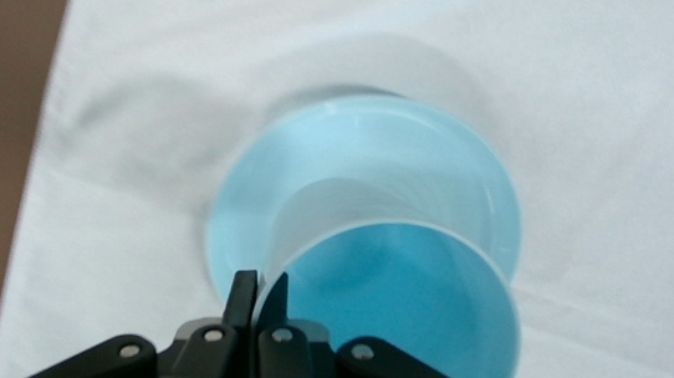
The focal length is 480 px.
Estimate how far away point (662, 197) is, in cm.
29.1
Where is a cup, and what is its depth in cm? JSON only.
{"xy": [373, 198], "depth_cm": 27.6}
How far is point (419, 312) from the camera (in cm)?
22.3
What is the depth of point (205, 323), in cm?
12.5
